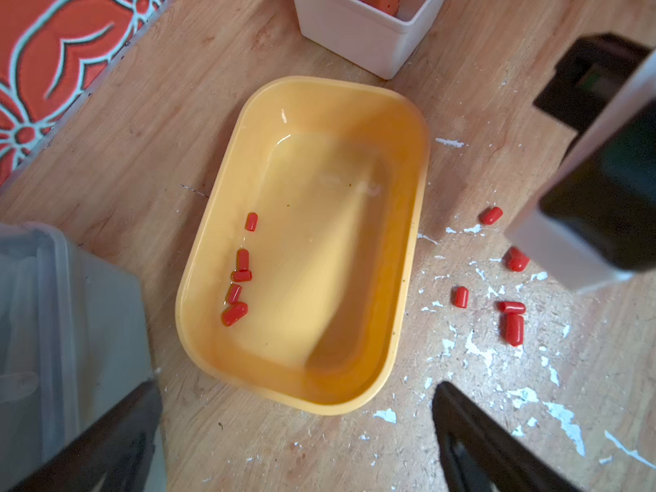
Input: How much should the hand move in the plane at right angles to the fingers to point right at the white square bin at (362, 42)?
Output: 0.078 m right, then 0.131 m up.
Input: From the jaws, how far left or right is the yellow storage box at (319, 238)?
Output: 0.029 m right.
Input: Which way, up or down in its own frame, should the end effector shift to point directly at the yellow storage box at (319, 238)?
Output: Down.
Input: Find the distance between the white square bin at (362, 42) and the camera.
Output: 0.297 m.
